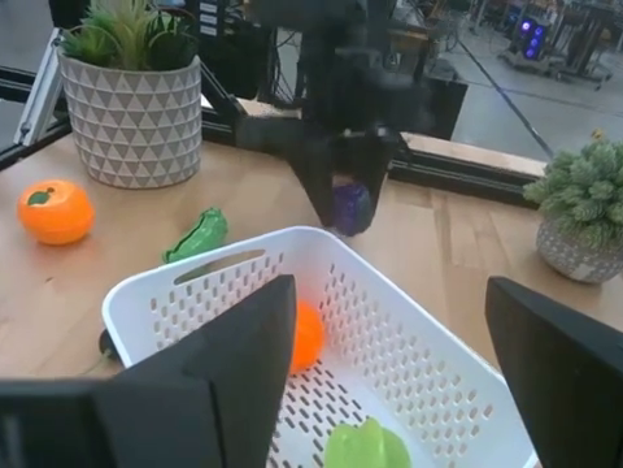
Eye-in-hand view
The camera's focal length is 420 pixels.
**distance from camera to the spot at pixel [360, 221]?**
~38.3 cm.

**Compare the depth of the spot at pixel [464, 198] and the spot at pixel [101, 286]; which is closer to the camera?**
The spot at pixel [101, 286].

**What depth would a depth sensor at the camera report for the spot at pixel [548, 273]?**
~44.2 cm.

